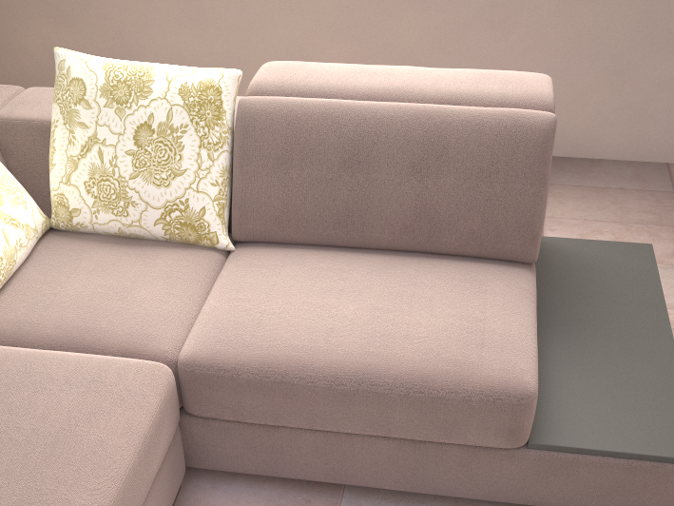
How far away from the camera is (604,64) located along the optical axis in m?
3.65

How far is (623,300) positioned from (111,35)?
98.1 inches

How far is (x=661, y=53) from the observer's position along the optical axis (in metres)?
3.60

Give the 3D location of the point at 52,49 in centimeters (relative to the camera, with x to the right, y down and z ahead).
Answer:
(-120, -83, 397)

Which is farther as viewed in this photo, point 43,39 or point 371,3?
point 43,39

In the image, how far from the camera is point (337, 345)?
74.8 inches

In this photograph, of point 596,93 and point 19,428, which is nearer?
point 19,428

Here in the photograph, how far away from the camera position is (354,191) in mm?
2251

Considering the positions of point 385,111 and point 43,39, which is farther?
point 43,39

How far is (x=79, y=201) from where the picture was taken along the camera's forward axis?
7.57 feet

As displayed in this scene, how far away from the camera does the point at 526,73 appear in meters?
2.45

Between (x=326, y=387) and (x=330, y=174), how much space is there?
2.05ft

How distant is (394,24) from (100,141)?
173 cm

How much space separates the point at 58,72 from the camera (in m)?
2.38

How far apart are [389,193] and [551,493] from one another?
2.73 feet

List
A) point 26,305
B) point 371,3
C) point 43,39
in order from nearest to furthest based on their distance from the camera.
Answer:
1. point 26,305
2. point 371,3
3. point 43,39

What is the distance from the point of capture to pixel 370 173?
2247 millimetres

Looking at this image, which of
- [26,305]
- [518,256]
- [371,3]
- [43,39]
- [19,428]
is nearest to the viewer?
[19,428]

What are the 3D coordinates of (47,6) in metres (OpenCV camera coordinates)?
(-1.19, -0.97, 3.90)

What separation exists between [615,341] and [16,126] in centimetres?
169

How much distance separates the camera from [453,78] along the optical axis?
2.42 meters

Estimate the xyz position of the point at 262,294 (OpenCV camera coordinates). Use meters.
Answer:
(-0.17, 0.10, 2.08)

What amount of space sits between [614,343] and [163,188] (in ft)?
3.91
